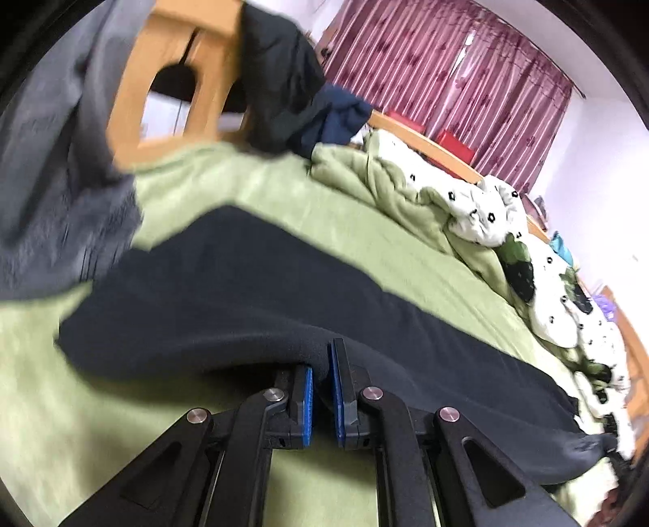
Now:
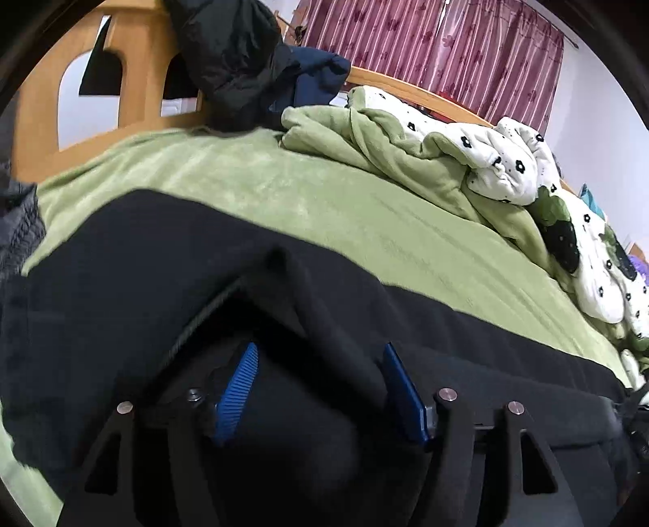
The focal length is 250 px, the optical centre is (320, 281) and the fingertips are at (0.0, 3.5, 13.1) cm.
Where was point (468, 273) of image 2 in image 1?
[436, 291]
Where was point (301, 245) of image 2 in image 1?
[338, 262]
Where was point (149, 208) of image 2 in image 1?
[242, 222]
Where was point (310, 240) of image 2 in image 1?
[342, 259]
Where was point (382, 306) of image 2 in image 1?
[383, 304]
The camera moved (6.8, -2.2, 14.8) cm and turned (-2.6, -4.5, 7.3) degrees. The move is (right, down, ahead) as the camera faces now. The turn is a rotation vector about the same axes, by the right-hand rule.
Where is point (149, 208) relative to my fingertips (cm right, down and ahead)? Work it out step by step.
Match in image 1: (242, 222)
Lens distortion: too large to triangulate
Depth ≈ 18.0 cm
Right of the camera ≈ -15.3 cm
Down from the camera ≈ -6.5 cm
From the fingertips = (right, down, depth) - fingertips = (-15.3, -6.5, 18.0) - (0.0, 3.5, 13.1) = (-15.3, -10.0, 4.9) cm
Between the fingers? no
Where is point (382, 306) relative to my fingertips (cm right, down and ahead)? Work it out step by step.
Match in image 1: (383, 304)
Lens distortion: small
With the camera's turn undone = (383, 304) rotated by (2.6, 4.5, -7.3) degrees = (406, 283)
Parallax in x = 406 - 382 = 24 px
Pixels from centre = 406 - 320 = 86 px
Depth = (focal length · move right - pixels from centre · move ahead) / parallax = (250 · 6.8 - 86 · 14.8) / 24 = (1700 - 1272.8) / 24 = 427.2 / 24 = 17.8 cm
Right of the camera ≈ 4.6 cm
Down from the camera ≈ 1.8 cm
From the fingertips = (right, down, depth) - fingertips = (4.6, 1.8, 17.8) - (0.0, 3.5, 13.1) = (4.6, -1.7, 4.7) cm
Between the fingers? no
